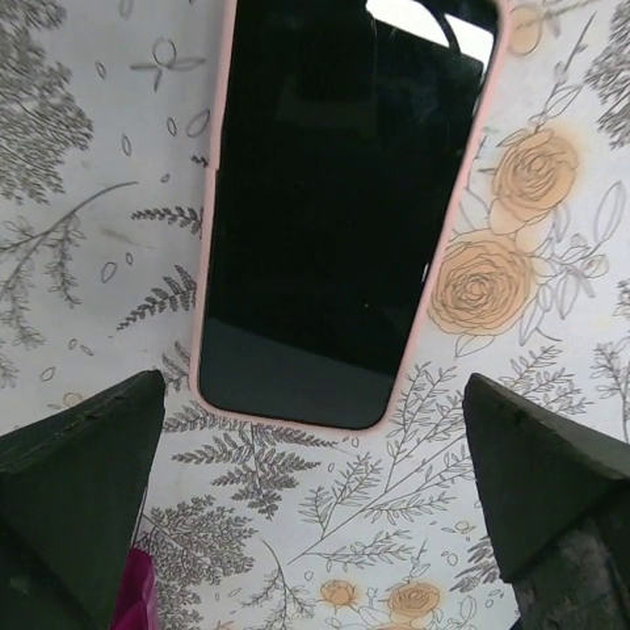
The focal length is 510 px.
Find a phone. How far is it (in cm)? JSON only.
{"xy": [348, 99], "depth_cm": 14.3}
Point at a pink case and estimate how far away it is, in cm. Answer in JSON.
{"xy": [217, 138], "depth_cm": 14.9}
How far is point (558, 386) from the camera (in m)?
0.202
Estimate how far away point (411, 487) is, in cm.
22.5
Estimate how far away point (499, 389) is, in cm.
12.8
